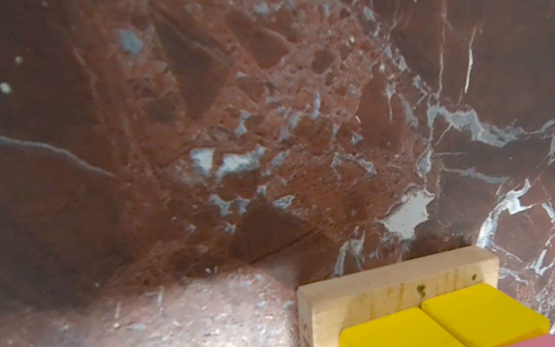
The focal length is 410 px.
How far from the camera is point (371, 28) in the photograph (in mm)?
125

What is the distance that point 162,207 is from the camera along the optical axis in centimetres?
11.8

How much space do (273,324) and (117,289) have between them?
4.6 centimetres

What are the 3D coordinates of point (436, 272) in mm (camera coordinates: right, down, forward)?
(55, 32, 130)

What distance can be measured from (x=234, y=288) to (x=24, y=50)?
0.073m

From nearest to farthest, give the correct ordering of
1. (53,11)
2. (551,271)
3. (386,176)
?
(53,11) < (386,176) < (551,271)

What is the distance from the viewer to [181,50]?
0.114m

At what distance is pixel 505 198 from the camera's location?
0.495 feet

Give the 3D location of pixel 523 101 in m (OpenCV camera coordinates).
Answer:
(0.097, -0.027, 0.146)

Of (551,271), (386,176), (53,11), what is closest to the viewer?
(53,11)

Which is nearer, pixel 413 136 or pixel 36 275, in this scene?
pixel 36 275

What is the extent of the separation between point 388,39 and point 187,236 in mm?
82

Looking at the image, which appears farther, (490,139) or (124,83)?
(490,139)

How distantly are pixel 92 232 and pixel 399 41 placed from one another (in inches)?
3.97

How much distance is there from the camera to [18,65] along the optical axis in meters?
0.107

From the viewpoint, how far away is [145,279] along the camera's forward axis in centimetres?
12.0

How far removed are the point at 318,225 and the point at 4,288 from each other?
0.263 feet

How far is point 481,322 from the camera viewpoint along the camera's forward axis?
0.112 meters

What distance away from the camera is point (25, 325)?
0.115 metres

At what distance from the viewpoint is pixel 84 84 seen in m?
0.110

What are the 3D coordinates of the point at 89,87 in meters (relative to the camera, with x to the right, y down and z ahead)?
(-0.042, -0.018, 0.110)

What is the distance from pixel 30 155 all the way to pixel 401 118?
0.329 feet
